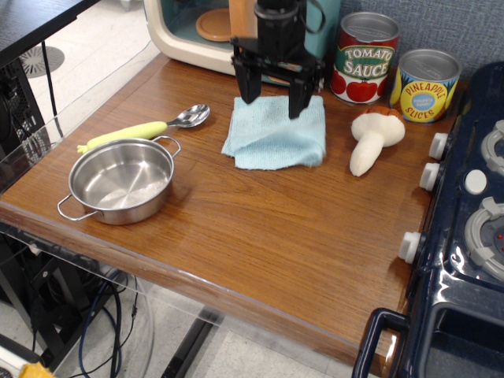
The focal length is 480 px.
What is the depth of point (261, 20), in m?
0.428
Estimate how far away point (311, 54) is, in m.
0.459
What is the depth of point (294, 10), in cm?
42.6
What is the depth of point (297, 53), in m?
0.461
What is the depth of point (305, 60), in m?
0.452
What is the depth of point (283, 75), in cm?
47.4
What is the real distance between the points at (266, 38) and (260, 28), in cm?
1.0
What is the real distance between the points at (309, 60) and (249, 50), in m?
0.061
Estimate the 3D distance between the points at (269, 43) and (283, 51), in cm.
1.5
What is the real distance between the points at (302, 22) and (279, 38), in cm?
3.8
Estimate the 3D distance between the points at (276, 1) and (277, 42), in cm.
3.8
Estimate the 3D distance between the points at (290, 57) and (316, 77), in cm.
3.2
